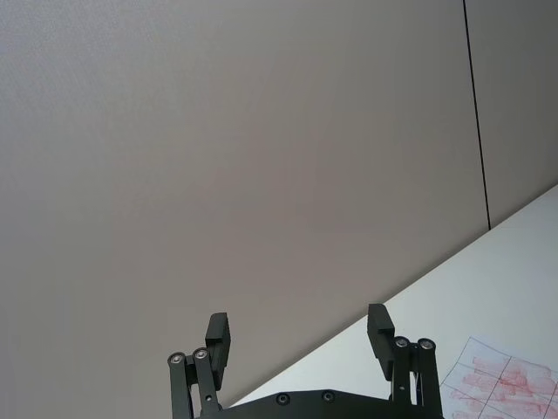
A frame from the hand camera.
> Looking at this photo, what's the depth of the surface at column 498, row 121? Use m. Just the number.
0.514
> Let me know how far beyond the surface at column 209, row 138 the surface at column 324, row 91 sits along the viewing direction. Use m. Just the number.
0.051
> From where this photo was taken, how far away is the surface at column 101, row 145? Use m. Just the number.
0.263
> Check whether the distance from the camera to the surface at column 173, row 310 is below 0.2 meters.
nope
